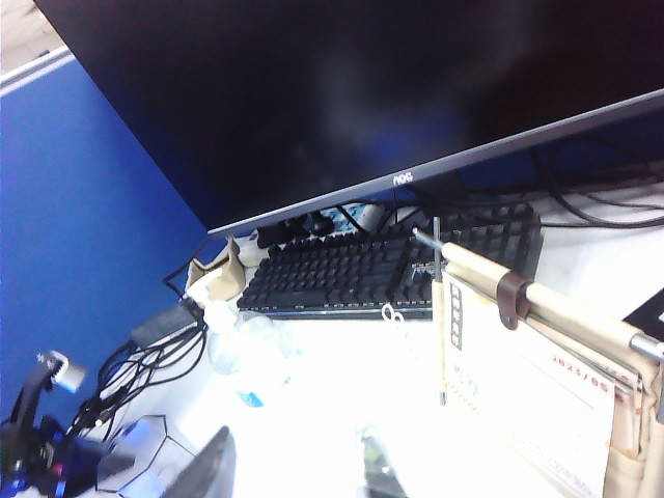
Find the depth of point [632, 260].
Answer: about 47.1 centimetres
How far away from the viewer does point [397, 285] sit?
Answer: about 55.6 centimetres
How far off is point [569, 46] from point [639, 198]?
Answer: about 22.3 centimetres
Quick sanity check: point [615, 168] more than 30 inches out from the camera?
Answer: no
